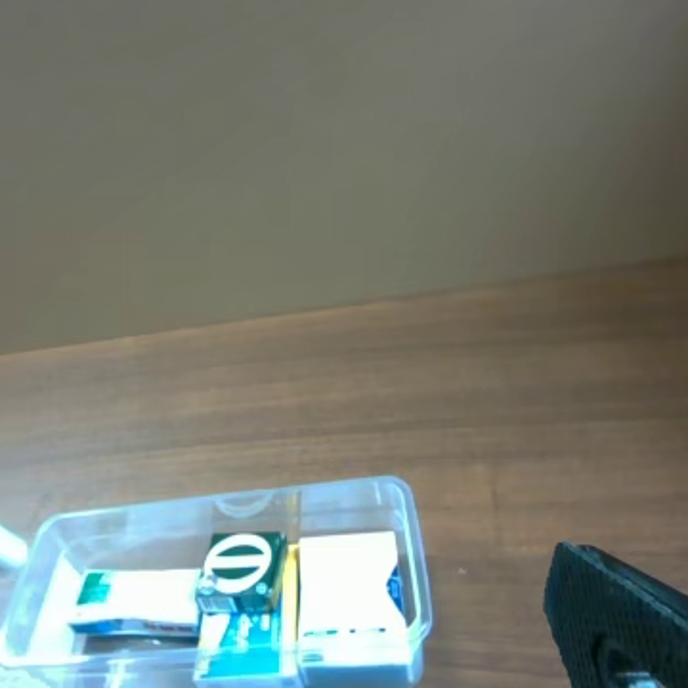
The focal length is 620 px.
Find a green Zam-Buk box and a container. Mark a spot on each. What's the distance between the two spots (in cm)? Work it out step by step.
Green Zam-Buk box: pixel (243, 564), depth ~ 49.5 cm
Container: pixel (142, 536), depth ~ 54.0 cm
Difference in the image plane ~ 9.0 cm
Depth difference = 54.0 - 49.5 = 4.5 cm
Total distance = sqrt(difference in the image plane**2 + depth difference**2) = sqrt(9.0**2 + 4.5**2) = 10.1 cm
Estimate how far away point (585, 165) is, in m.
0.68
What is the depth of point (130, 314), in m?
0.89
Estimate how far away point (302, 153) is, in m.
0.71
